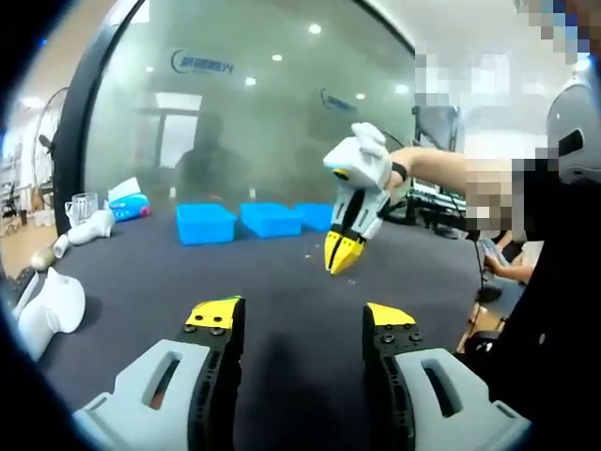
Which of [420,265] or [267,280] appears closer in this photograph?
[267,280]

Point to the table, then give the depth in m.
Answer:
(281, 272), 0.291 m

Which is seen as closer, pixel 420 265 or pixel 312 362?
pixel 312 362

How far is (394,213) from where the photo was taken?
83.8 centimetres

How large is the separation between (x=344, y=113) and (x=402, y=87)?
0.722m

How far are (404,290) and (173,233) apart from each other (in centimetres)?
46.8

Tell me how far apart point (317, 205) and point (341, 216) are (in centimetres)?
41.5

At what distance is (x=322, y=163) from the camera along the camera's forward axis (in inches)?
34.03

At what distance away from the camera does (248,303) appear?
8.05 inches

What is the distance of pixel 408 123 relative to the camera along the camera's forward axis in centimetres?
123.1

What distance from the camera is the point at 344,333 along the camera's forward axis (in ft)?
0.569

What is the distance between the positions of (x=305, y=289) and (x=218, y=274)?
4.87 inches

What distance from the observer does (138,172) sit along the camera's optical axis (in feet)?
1.488

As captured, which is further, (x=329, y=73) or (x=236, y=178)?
(x=329, y=73)

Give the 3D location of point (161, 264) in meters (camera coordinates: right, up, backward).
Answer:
(-0.224, -0.070, -0.241)

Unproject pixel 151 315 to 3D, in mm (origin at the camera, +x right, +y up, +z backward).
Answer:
(-159, -99, -140)

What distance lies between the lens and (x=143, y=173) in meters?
0.465

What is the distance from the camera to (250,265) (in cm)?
30.0
